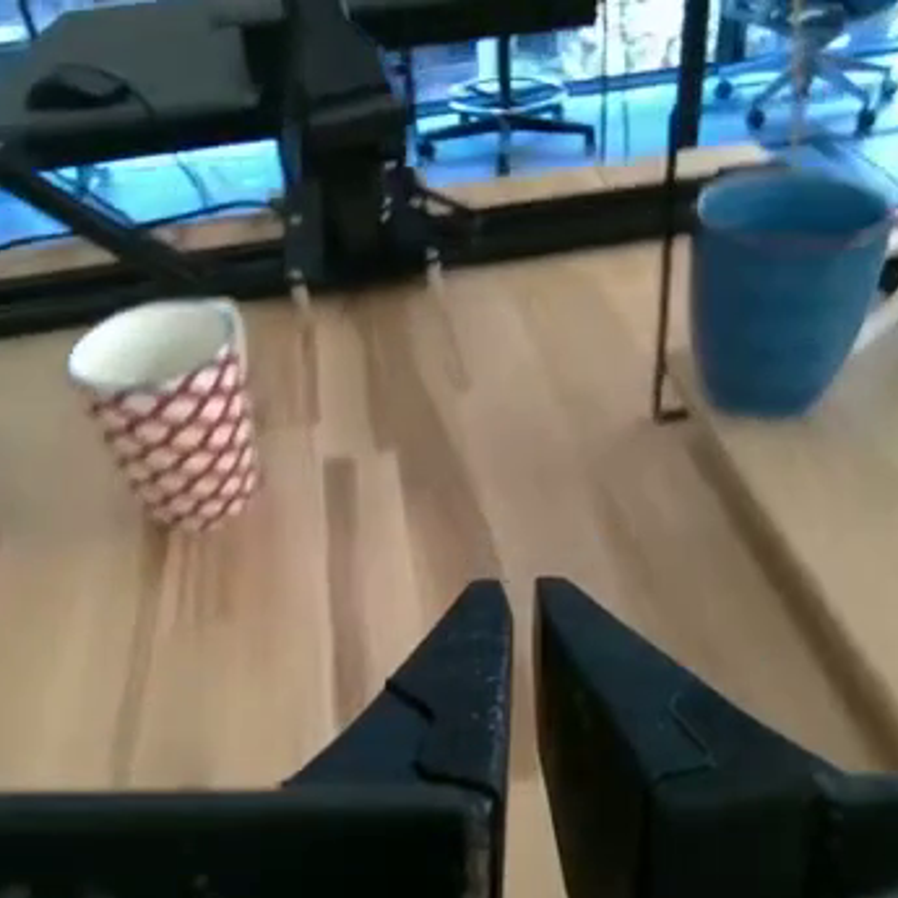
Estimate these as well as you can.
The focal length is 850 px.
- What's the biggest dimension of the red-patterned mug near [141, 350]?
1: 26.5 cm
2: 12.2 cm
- 2
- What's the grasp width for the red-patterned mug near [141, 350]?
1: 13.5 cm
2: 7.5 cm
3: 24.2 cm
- 2
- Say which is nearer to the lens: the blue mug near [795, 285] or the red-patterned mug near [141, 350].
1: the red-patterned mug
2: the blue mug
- 2
